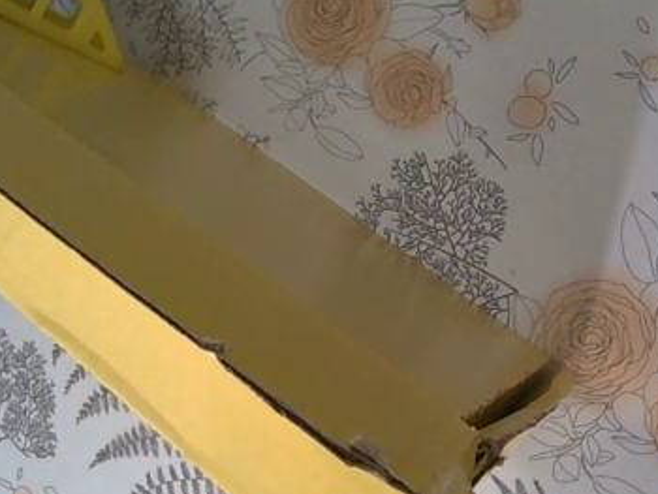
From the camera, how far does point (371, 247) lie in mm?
244

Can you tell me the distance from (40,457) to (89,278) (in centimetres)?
20.8

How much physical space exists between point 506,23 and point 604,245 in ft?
0.269

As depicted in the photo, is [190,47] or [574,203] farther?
[190,47]

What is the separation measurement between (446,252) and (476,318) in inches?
1.02

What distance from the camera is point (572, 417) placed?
225mm

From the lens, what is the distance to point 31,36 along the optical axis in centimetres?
23.5

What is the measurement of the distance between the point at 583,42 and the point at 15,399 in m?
0.254

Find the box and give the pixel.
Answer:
(188, 245)

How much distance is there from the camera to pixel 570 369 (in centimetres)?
22.7

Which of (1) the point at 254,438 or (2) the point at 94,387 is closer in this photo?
(1) the point at 254,438

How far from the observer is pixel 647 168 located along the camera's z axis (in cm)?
22.3

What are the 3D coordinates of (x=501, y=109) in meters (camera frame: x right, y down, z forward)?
(0.058, -0.046, 0.243)

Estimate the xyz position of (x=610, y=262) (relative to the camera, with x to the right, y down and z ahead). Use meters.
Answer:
(0.089, 0.005, 0.225)

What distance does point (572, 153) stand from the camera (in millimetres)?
233

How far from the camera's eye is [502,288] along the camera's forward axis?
237mm

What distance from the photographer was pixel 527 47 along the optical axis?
242mm

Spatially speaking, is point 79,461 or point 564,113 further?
point 79,461
